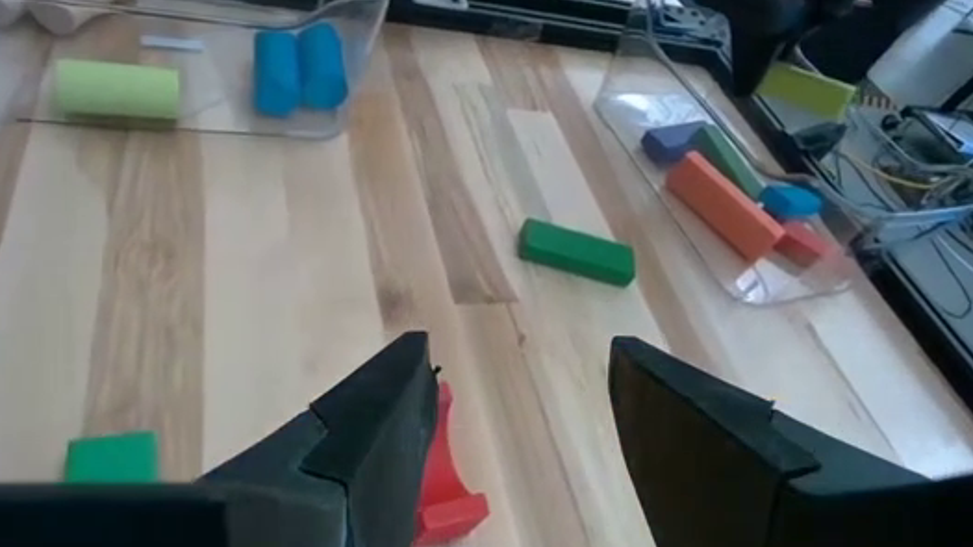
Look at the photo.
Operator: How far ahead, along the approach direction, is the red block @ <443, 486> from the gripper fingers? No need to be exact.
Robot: Around 11 cm
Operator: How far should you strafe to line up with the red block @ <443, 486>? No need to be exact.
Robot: Left 2 cm
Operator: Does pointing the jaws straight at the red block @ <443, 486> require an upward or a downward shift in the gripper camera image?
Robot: Down
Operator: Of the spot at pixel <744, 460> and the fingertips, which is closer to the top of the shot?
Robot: The fingertips
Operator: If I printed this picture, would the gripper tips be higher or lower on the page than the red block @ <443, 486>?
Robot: Higher
